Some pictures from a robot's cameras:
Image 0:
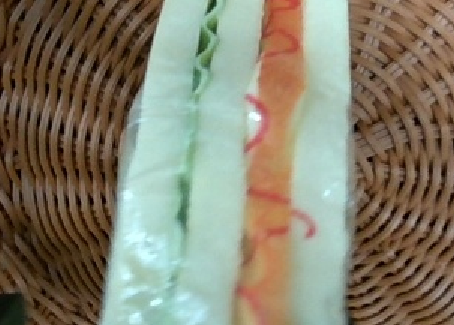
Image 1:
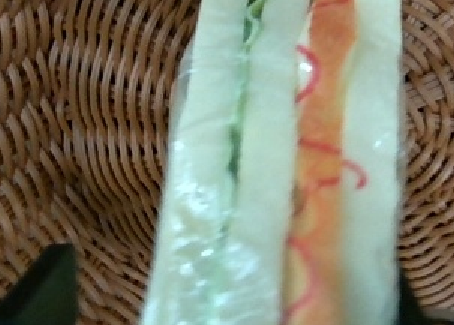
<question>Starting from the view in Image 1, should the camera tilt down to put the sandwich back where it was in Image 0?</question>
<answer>No</answer>
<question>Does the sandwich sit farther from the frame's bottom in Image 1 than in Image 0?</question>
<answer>Yes</answer>
